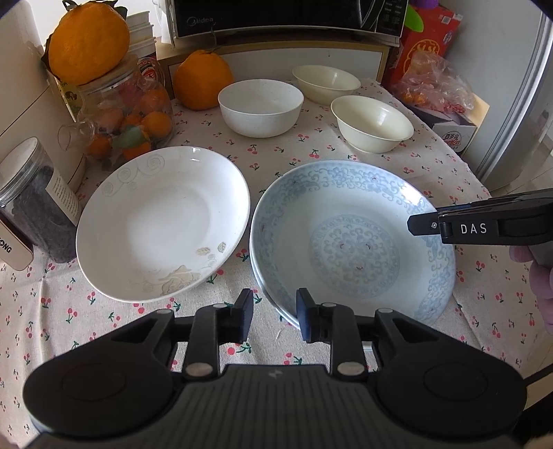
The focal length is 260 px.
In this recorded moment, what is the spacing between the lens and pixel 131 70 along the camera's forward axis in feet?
0.704

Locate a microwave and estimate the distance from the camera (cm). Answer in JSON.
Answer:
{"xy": [286, 17], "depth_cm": 30.8}

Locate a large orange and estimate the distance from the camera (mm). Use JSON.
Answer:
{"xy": [202, 79], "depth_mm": 308}

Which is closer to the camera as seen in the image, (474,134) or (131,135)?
(131,135)

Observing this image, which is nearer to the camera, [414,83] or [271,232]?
[271,232]

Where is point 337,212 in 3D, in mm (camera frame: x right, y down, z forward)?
(59, -20, 235)

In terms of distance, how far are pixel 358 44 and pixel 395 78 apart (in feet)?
0.856

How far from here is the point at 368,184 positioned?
0.776ft

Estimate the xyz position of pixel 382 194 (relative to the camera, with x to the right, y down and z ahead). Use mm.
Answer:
(105, -39, 232)

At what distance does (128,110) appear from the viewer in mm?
245

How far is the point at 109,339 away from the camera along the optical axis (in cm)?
6.5

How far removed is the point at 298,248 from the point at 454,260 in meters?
0.131

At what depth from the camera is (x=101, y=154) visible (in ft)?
0.863

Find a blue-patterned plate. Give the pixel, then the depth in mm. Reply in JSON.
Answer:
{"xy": [352, 241], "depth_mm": 219}

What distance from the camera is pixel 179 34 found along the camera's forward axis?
27.6cm

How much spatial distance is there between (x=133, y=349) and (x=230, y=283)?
0.472 feet

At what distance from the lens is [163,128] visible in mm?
290

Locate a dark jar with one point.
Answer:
(35, 200)

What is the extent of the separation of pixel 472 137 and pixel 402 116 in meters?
0.588

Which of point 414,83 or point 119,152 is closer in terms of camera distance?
point 119,152

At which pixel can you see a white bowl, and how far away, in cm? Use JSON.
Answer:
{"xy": [261, 107], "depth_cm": 34.3}

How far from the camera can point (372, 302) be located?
0.618 feet
